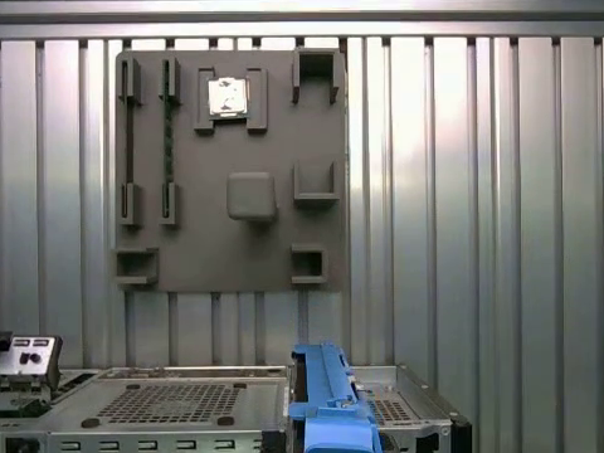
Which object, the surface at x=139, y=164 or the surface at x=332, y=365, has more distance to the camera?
surface at x=139, y=164
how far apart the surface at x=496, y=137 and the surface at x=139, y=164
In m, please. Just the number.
0.325
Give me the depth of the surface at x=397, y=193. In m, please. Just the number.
0.458
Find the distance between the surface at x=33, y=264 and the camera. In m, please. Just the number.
0.447
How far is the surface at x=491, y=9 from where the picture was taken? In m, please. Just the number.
0.471
